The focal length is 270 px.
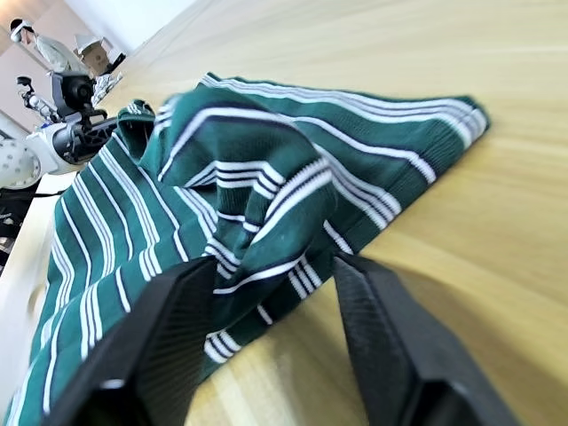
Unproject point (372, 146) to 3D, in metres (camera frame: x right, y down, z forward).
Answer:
(0.040, -0.037, 0.122)

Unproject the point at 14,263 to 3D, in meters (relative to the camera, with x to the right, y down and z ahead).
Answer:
(-0.388, 0.050, 0.385)

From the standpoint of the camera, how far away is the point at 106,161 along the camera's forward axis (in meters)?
0.239

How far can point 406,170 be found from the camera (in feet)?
0.354

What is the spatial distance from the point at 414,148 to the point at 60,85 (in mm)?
380

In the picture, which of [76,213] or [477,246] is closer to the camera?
[477,246]

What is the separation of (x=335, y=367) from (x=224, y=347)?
4.8cm

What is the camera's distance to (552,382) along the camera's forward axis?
6.8 centimetres

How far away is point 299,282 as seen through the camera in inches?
4.38

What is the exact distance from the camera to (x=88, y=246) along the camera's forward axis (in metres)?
0.218

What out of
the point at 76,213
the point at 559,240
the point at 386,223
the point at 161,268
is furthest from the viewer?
the point at 76,213

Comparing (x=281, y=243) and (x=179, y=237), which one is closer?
(x=281, y=243)

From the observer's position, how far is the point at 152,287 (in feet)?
0.233

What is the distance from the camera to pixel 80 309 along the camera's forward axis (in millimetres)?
157

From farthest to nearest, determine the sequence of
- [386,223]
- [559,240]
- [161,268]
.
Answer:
[161,268], [386,223], [559,240]

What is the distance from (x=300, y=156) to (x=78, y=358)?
146mm

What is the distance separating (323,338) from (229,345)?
0.042 m

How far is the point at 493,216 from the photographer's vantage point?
0.090m

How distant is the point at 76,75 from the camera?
12.16 inches

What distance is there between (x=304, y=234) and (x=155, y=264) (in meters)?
0.094

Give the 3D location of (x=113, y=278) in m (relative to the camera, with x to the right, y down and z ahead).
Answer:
(-0.099, 0.029, 0.158)

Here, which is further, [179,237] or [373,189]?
[179,237]

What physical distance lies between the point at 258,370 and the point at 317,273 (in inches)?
1.75
